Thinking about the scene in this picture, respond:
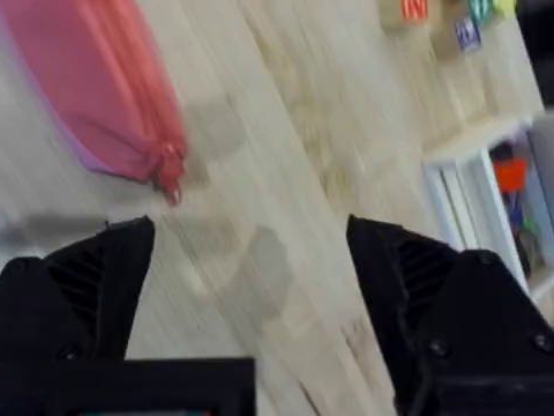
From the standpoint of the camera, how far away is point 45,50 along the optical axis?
0.24 meters

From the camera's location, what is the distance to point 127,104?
23.4 cm

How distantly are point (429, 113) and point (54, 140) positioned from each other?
13.89 inches

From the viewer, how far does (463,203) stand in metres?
0.46

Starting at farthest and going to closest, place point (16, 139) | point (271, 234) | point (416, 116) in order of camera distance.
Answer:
1. point (416, 116)
2. point (271, 234)
3. point (16, 139)

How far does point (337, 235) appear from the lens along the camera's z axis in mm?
401

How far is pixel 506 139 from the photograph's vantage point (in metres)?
0.46

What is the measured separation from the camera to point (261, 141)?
36.1 centimetres

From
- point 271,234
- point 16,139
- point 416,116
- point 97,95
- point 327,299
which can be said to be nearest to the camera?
point 97,95

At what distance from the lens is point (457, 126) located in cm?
46.2

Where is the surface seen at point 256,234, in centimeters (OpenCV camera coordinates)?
(-1.8, 2.2, 36.4)

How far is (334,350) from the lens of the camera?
405mm

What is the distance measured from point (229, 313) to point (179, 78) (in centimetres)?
19.7

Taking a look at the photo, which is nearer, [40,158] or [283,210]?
[40,158]

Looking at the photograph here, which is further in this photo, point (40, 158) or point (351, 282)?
point (351, 282)

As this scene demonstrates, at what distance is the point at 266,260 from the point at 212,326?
71 millimetres

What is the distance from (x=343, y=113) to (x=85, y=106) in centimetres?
23.3

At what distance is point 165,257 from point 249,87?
0.514ft

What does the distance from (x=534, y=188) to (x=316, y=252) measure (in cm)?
25.5

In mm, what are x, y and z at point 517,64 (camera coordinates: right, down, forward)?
(273, -164, 498)

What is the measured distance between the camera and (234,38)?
344 millimetres

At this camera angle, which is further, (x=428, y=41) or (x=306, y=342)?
(x=428, y=41)

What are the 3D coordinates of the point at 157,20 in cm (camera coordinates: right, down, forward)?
(-9.1, -14.4, 31.5)
